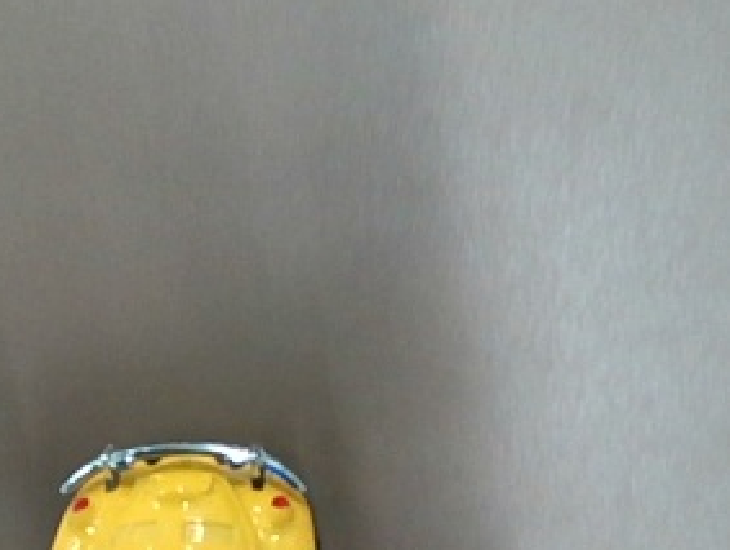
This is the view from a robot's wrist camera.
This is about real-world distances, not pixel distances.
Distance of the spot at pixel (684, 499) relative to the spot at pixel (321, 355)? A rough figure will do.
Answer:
Going straight from the spot at pixel (321, 355) to the spot at pixel (684, 499) covers 7 cm.
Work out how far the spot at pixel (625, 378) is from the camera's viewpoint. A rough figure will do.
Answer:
The spot at pixel (625, 378) is at a depth of 17 cm.
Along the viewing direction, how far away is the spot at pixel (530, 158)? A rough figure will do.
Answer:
The estimated depth of the spot at pixel (530, 158) from the camera is 17 cm.
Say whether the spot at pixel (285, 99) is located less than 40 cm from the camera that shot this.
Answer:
Yes.
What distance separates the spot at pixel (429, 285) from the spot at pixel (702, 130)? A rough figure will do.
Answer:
The real-world distance between the spot at pixel (429, 285) and the spot at pixel (702, 130) is approximately 5 cm.
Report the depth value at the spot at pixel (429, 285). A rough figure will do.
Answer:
The distance from the camera to the spot at pixel (429, 285) is 17 cm.
